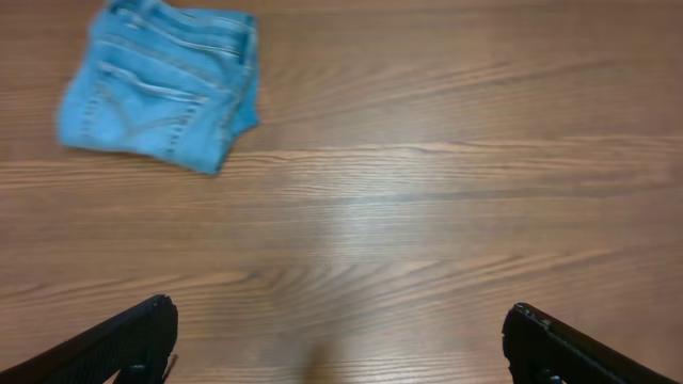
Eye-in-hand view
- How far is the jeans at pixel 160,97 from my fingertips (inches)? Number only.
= 17.2
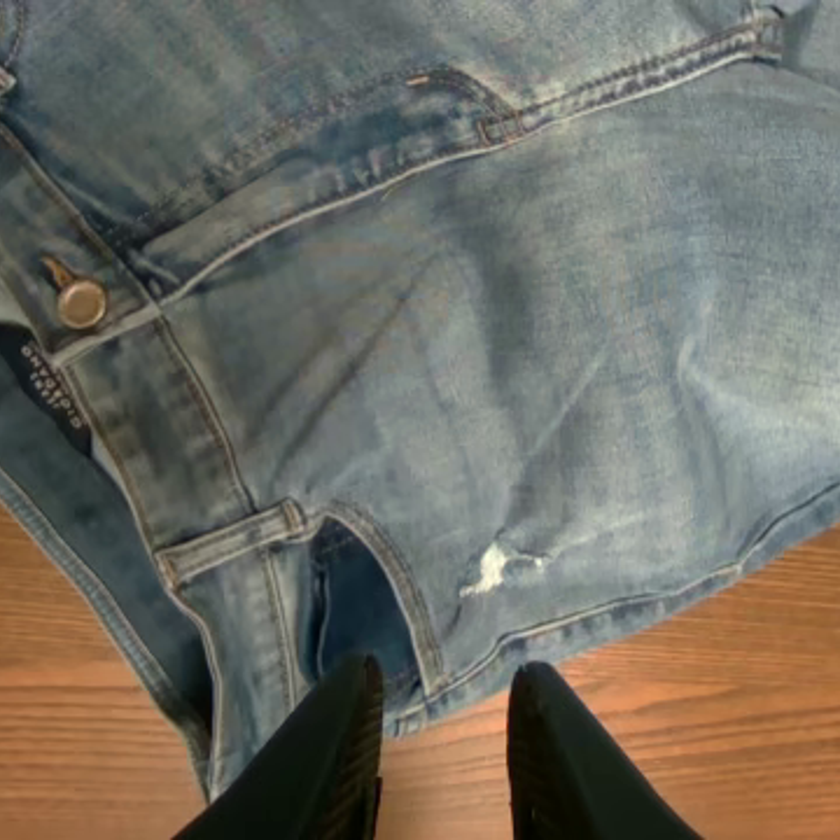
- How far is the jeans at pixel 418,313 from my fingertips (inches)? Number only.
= 7.9
